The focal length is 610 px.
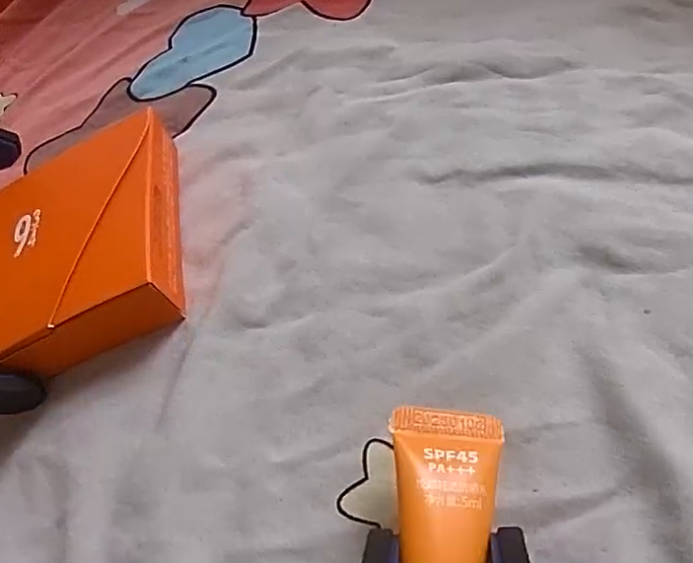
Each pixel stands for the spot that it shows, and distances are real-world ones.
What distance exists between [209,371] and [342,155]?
0.080m

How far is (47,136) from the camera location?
259mm

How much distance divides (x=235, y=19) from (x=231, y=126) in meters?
0.077

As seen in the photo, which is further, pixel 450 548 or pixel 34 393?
pixel 34 393

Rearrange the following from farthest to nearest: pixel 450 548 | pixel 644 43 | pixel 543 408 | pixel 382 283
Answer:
pixel 644 43 > pixel 382 283 > pixel 543 408 > pixel 450 548

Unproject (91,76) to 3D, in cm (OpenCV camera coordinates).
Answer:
(-12.9, -10.6, 27.3)

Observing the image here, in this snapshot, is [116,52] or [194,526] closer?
[194,526]

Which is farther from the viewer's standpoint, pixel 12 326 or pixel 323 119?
pixel 323 119

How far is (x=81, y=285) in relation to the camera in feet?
0.551

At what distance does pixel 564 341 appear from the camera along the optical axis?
143mm

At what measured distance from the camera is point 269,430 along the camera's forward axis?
15.2 centimetres

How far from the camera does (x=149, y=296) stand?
0.542 feet

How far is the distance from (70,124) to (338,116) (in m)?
0.136

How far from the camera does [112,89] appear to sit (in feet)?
0.850

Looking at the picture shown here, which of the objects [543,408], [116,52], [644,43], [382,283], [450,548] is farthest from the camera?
[116,52]

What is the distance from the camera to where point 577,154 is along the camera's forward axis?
17.2 cm

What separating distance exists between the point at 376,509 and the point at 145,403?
7.5 cm

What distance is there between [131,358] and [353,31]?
0.149 metres

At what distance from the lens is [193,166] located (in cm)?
21.3

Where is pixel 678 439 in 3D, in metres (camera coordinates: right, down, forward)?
(0.077, 0.035, 0.123)

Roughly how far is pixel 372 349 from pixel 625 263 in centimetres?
7.1

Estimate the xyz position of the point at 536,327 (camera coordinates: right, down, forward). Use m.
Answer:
(0.048, 0.011, 0.147)

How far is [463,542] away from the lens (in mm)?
104
